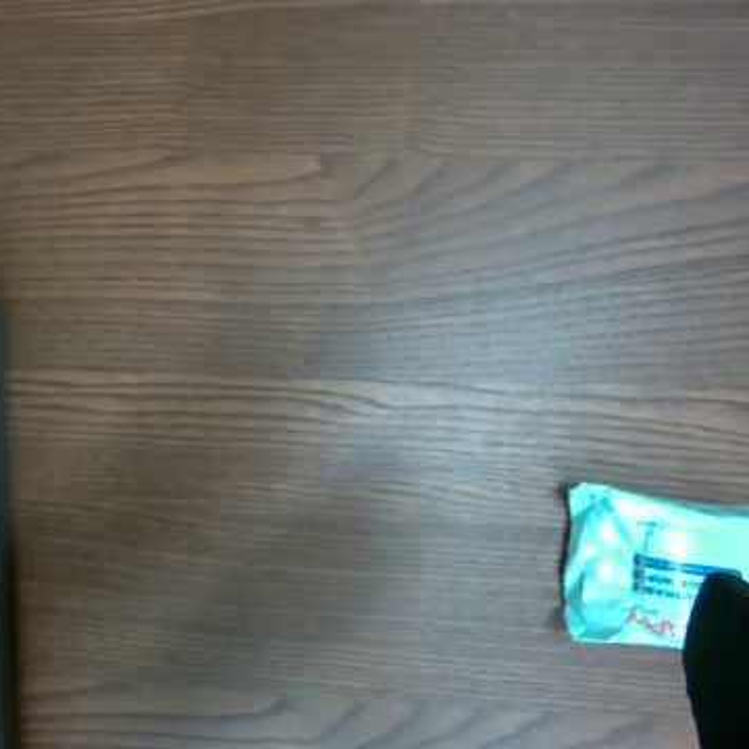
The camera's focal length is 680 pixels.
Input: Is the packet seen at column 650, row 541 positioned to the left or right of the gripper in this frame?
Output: Going by the photo, right.
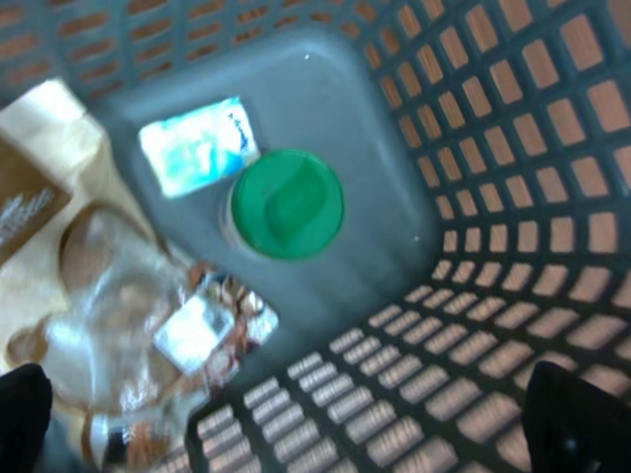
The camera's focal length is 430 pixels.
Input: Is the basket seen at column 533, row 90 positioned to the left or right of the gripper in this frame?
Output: Going by the photo, right.
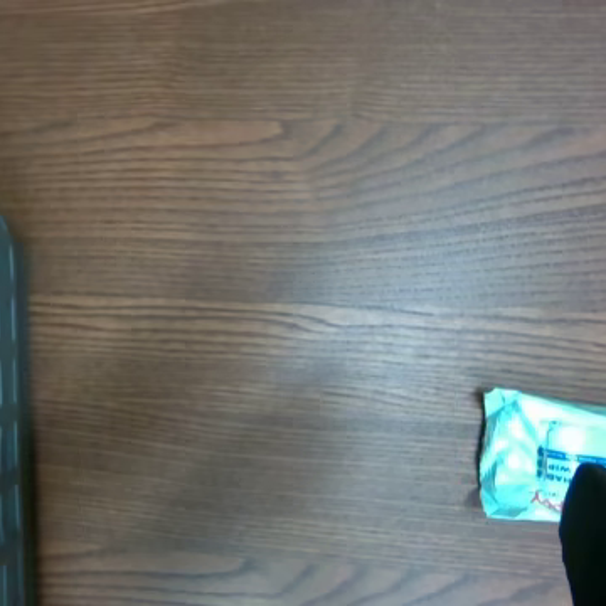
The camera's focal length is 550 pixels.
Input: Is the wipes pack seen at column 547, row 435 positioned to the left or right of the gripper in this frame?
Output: Going by the photo, right.
